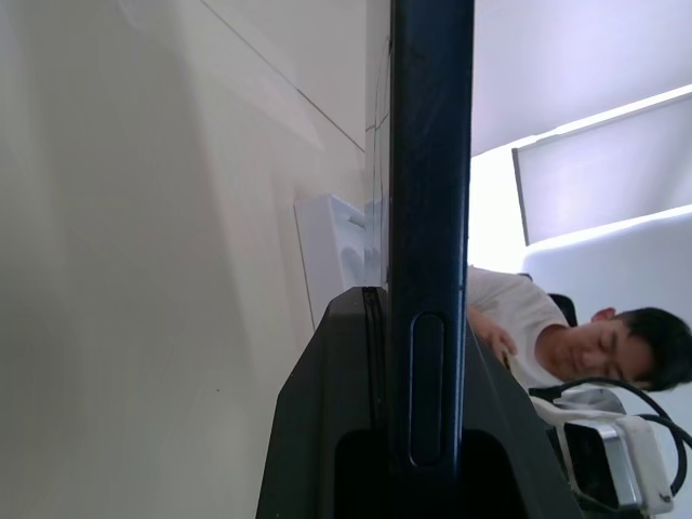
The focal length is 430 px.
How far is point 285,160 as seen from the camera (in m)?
0.244

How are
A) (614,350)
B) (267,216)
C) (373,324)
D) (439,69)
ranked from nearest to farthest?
(439,69), (373,324), (267,216), (614,350)

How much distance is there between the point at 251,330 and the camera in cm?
17.5

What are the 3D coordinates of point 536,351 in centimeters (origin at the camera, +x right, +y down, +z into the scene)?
(40.9, 19.1, 90.6)

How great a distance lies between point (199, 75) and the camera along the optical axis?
185 millimetres

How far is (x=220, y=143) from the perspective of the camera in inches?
7.36

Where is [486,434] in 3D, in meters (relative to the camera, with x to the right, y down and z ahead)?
(0.020, 0.025, 0.061)

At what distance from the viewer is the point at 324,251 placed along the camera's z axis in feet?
0.741

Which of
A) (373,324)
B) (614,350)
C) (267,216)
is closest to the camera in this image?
(373,324)

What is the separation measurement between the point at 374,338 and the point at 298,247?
0.543ft

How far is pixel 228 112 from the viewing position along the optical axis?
0.199 meters

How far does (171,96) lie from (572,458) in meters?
0.282

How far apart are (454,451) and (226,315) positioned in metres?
0.122

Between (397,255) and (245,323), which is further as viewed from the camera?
(245,323)

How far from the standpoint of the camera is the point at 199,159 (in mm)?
171

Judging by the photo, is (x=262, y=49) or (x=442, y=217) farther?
(x=262, y=49)

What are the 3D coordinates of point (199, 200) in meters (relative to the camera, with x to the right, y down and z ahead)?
(-0.057, -0.024, 0.165)

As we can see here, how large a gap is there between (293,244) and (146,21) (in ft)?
0.386

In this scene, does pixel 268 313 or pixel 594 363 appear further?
pixel 594 363

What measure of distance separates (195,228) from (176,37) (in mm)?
85

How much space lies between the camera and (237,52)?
0.726ft

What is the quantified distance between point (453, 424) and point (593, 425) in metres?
0.225

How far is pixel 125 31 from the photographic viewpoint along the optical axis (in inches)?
5.88
